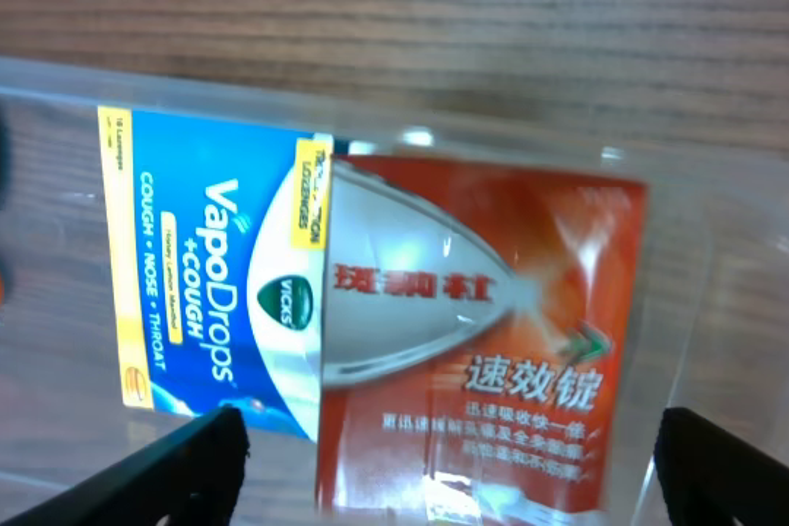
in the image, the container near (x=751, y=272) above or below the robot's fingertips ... above
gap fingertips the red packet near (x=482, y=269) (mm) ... 36
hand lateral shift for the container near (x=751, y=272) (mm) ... 112 right
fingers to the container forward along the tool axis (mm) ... 84
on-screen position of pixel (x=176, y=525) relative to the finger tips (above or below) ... below
